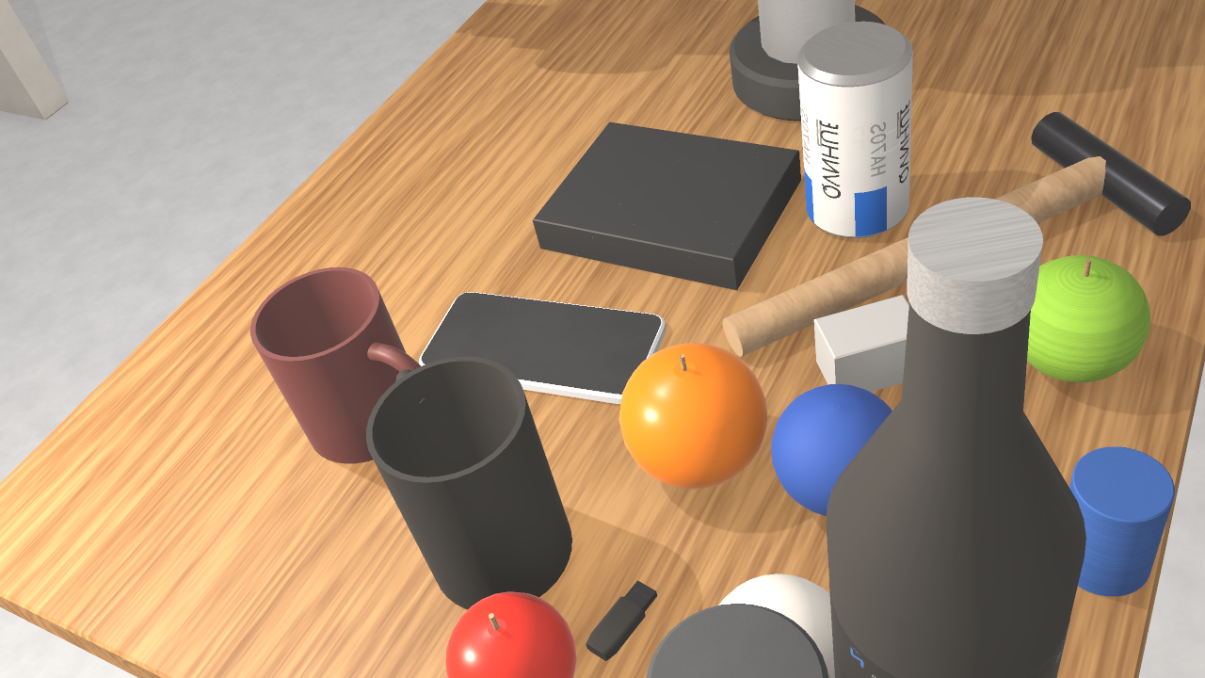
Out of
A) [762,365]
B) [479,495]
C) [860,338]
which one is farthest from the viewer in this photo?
[762,365]

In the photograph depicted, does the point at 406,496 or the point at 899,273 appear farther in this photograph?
the point at 899,273

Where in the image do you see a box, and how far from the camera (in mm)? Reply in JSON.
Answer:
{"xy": [670, 203], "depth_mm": 727}

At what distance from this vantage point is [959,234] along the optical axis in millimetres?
260

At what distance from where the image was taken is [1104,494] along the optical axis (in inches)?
18.85

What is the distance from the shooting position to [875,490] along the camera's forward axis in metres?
0.317

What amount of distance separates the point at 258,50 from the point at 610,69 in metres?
2.288

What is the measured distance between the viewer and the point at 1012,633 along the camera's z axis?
314mm

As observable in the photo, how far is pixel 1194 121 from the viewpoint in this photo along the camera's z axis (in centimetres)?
73.3

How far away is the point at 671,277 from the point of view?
717 millimetres

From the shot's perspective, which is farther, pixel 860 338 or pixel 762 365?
pixel 762 365

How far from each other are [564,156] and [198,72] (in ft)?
7.825

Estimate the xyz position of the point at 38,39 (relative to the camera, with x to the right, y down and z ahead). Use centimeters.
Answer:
(-164.9, -87.6, 322.5)

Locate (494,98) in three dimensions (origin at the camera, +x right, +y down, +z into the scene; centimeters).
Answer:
(-8.9, -19.8, 90.7)

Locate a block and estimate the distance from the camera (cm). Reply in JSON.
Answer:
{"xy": [863, 345], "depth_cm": 59.7}

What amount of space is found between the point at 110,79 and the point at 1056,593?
3.117 meters

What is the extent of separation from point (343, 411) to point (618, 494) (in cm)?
16.2

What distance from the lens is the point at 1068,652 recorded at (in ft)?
1.626

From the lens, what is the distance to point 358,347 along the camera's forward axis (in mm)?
599
